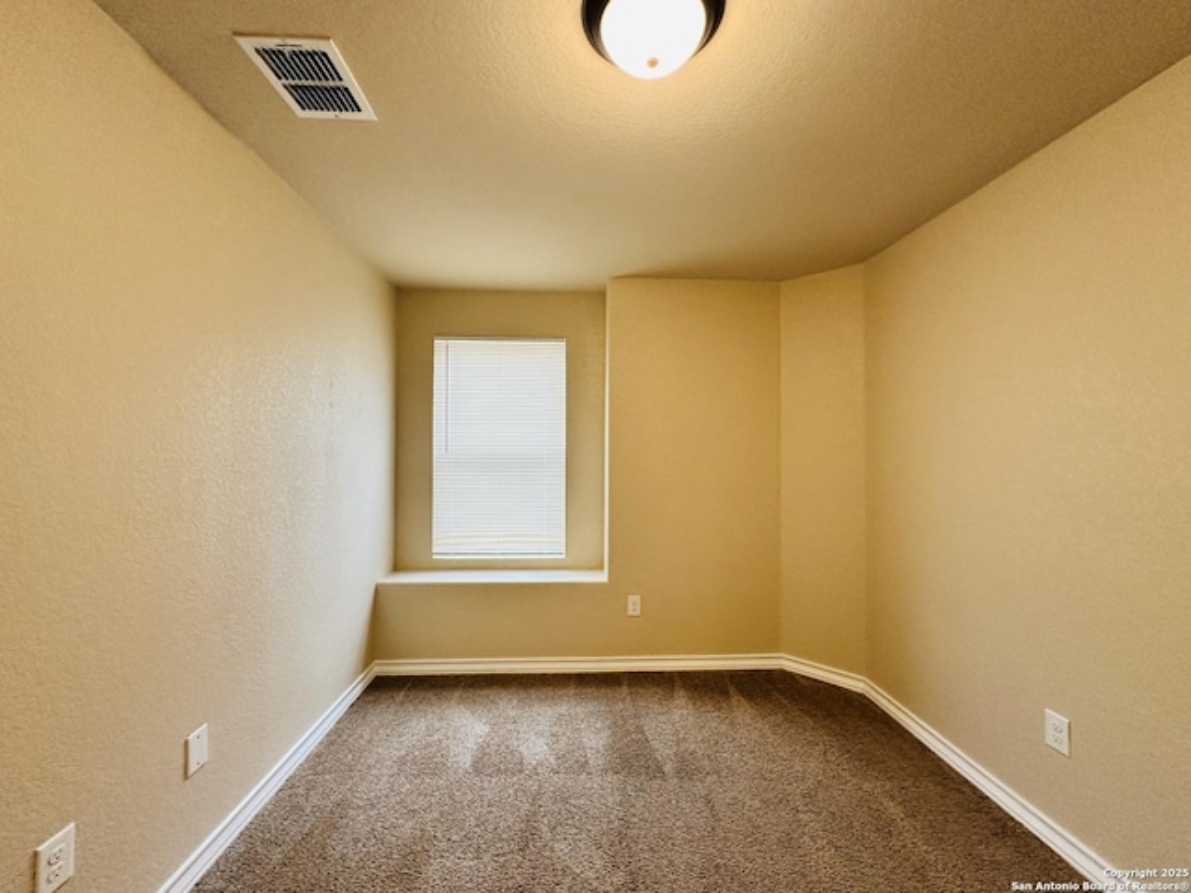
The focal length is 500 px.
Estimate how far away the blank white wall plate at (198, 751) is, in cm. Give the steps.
Endpoints: (207, 723), (187, 778)
True span ~ 17.9 cm
Span in the image = sqrt((207 - 187)**2 + (778 - 723)**2) = 59 px
Depth = focal length * true span / span in the image = 500 * 17.9 / 59 = 151.7 cm
